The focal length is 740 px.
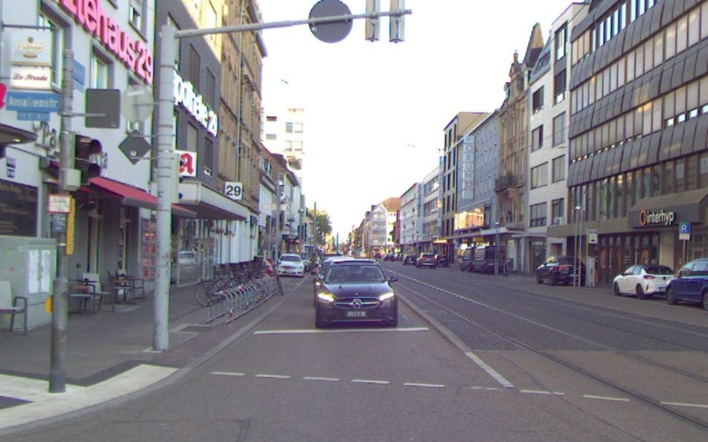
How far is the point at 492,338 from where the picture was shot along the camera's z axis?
43.6 ft

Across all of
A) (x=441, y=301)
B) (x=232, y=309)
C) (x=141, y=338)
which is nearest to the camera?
(x=141, y=338)

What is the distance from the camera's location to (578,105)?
51.5m

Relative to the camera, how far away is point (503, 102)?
74439 millimetres

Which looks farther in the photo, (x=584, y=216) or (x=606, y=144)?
(x=606, y=144)

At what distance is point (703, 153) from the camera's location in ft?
110

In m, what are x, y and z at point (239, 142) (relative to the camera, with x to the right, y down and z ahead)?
(-6.96, -4.59, 45.95)

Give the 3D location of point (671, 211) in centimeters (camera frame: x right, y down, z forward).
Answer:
(1437, -44, 3286)

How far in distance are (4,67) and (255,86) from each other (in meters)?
42.9

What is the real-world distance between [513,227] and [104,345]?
60.0m

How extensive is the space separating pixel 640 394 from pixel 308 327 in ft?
28.6

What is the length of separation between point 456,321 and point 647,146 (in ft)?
92.2

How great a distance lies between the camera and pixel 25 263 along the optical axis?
13.9 metres

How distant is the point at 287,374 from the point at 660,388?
470 cm

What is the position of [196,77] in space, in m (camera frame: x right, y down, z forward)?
(-6.75, -5.98, 32.83)

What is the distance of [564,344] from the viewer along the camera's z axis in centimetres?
1256

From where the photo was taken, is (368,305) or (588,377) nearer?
(588,377)

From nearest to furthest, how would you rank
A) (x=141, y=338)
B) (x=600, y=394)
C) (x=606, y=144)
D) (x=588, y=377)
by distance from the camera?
(x=600, y=394) → (x=588, y=377) → (x=141, y=338) → (x=606, y=144)

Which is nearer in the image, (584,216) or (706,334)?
(706,334)

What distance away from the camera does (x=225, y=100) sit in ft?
140

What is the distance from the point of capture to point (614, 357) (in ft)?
36.6

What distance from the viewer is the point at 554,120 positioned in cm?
5781

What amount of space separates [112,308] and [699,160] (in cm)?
2765
